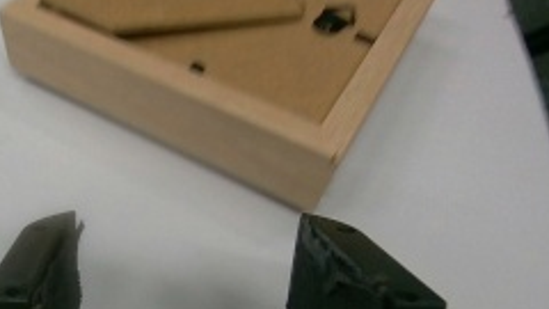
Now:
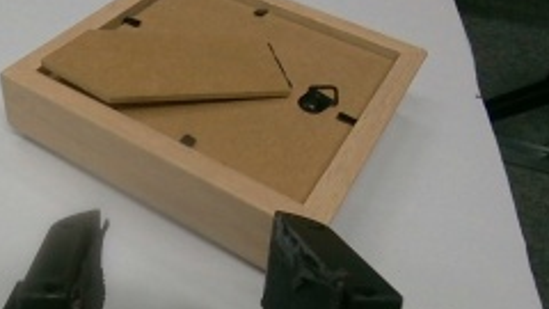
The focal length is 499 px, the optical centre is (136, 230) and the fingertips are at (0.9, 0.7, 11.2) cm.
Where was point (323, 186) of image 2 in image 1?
[342, 106]
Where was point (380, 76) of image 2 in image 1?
out of view
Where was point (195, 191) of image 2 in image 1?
[207, 120]
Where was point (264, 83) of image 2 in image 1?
[275, 6]
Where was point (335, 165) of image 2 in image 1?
[353, 85]
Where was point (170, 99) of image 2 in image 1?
[177, 27]
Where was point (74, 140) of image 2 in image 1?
[79, 77]
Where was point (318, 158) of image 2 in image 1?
[336, 79]
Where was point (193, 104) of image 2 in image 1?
[201, 31]
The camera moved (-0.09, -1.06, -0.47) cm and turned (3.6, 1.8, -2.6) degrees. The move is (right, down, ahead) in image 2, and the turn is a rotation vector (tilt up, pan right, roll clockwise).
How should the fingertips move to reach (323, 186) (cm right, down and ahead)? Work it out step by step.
Same point in image 1: (342, 106)
Lens distortion: small
With the camera's turn undone = (342, 106) rotated by (-3.6, -1.8, 2.6) degrees = (326, 149)
Parallax in y = 149 − 186 = -37 px
Pixels from centre = 149 − 230 = -81 px
Depth = (focal length × move down − pixels from centre × move ahead) ÷ parallax = (499 × (-1.06) − (-81) × (-0.47)) ÷ (-37) = (-528.94 − 38.07) ÷ (-37) = -567.01 ÷ (-37) = 15.3 cm
Right of the camera = (x − centre x) × depth ÷ focal length = (323 − 136) × 15.3 ÷ 499 = 5.7 cm
Down from the camera = (y − centre y) × depth ÷ focal length = (186 − 230) × 15.3 ÷ 499 = -1.3 cm
Offset = (right, down, depth) − fingertips = (5.7, -1.3, 15.3) − (0.9, 0.7, 11.2) = (4.8, -2.0, 4.1) cm
Would the fingertips close on that exact spot? no
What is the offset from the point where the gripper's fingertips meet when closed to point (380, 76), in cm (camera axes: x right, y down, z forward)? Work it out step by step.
Same point in image 1: out of view, so can't triangulate
Estimated depth ≈ 19.6 cm
Right of the camera = (x − centre x) × depth ÷ focal length = (380 − 136) × 19.6 ÷ 499 = 9.6 cm
Down from the camera = (y − centre y) × depth ÷ focal length = (76 − 230) × 19.6 ÷ 499 = -6.0 cm
Offset = (right, down, depth) − fingertips = (9.6, -6.0, 19.6) − (0.9, 0.7, 11.2) = (8.7, -6.7, 8.4) cm
Would the fingertips close on that exact spot? no
